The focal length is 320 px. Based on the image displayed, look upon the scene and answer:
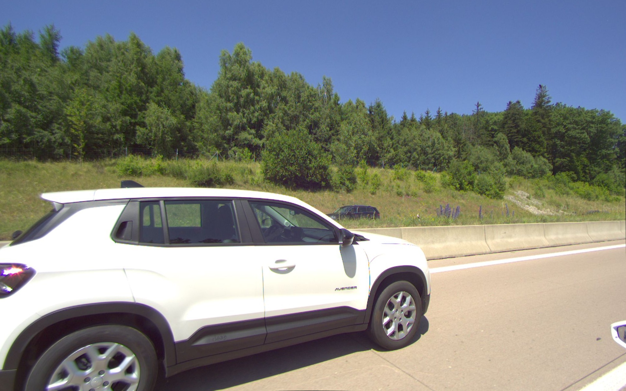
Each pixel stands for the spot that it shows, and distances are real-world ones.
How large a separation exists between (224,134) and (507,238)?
141ft

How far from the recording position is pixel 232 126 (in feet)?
150

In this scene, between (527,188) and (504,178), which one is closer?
(504,178)

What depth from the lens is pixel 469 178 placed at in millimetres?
57339

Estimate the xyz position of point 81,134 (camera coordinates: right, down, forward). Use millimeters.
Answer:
(-21567, -5571, 29527)

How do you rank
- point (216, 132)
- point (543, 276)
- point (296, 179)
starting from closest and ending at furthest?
point (543, 276)
point (296, 179)
point (216, 132)

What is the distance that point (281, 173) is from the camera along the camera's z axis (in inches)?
1505

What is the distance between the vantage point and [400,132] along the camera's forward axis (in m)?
71.0

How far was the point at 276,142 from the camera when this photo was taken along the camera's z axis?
38.0 m

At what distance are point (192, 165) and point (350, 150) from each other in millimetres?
20028

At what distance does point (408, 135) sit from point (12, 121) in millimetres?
61756

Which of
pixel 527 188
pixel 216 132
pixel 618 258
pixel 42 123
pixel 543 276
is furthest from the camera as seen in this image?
pixel 527 188

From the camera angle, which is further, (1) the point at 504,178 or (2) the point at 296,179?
(1) the point at 504,178

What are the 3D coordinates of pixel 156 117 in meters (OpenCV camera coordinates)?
(-18.12, -8.80, 36.54)

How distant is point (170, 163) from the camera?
109 feet

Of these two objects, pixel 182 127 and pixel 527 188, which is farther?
pixel 527 188

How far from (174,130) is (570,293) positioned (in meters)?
41.4

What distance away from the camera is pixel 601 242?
11.9 m

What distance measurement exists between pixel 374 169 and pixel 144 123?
34489 millimetres

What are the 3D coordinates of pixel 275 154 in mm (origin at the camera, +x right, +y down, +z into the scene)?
(-4645, -4851, 37720)

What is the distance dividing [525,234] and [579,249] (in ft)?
4.95

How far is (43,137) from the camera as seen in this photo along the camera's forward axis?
29391 millimetres

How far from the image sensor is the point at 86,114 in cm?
3196
